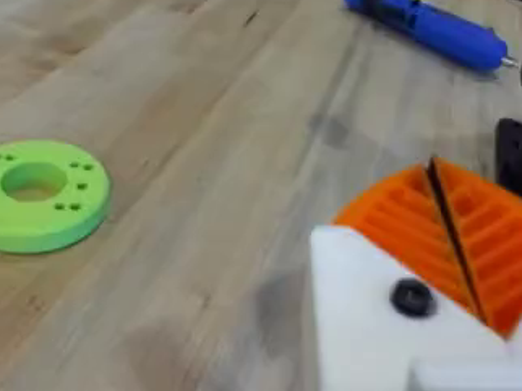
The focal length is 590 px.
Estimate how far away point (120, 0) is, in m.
0.628
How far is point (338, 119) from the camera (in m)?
0.526
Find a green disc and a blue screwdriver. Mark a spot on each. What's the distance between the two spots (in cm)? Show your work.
Green disc: at (31, 197), depth ~ 37.5 cm
Blue screwdriver: at (425, 18), depth ~ 65.7 cm
Offset across the image ~ 36.6 cm
Depth offset = 65.7 - 37.5 = 28.2 cm
Total distance = sqrt(offset across the image**2 + depth offset**2) = sqrt(36.6**2 + 28.2**2) = 46.2 cm
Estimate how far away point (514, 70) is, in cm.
68.2
